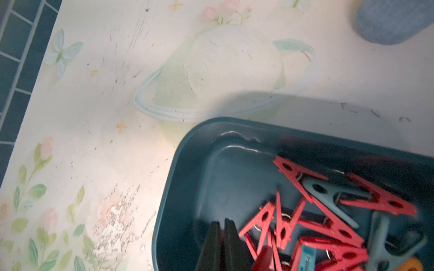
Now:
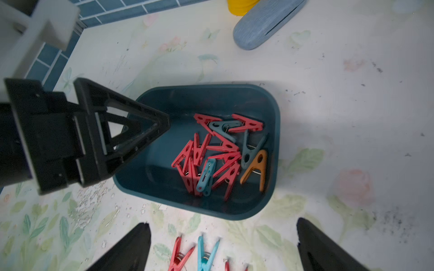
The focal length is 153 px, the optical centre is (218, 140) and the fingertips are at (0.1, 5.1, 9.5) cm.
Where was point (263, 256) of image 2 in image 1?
out of view
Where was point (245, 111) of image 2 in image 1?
[375, 173]
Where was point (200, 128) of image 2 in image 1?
[284, 180]
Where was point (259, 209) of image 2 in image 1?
out of view
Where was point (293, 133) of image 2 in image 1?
out of view
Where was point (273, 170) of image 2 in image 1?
out of view
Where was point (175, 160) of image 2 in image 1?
[244, 229]
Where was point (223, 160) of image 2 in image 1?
[332, 255]
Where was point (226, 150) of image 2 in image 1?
[339, 240]
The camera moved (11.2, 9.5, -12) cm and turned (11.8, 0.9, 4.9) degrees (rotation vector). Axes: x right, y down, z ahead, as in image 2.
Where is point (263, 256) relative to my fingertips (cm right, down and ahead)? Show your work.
In image 1: out of view, so can't triangulate
Estimated depth: about 20.5 cm
Right of the camera: about 6.0 cm
Down from the camera: about 14.6 cm
From the fingertips = (right, down, depth) - fingertips = (6.0, 14.6, 20.5) - (0.1, 5.1, 9.5) = (5.9, 9.5, 11.0) cm
If I closed now, would that point be between the fingertips? no
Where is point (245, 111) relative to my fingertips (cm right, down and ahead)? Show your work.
In image 1: (375, 173)
Lens distortion: small
Without the rotation = (375, 173) rotated by (-11.8, -0.9, -4.9) degrees = (383, 193)
Disparity in x = 383 - 245 = 138 px
Pixels from centre = 383 - 218 = 165 px
Depth = (focal length * move right - pixels from centre * move ahead) / disparity = (153 * 11.2 - 165 * (-12)) / 138 = (1713.6 - (-1980)) / 138 = 3693.6 / 138 = 26.8 cm
Right of the camera: about 4.7 cm
Down from the camera: about -4.6 cm
From the fingertips = (right, down, depth) - fingertips = (4.7, -4.6, 26.8) - (0.1, 5.1, 9.5) = (4.6, -9.7, 17.3) cm
If I closed now, would that point be between the fingertips? no
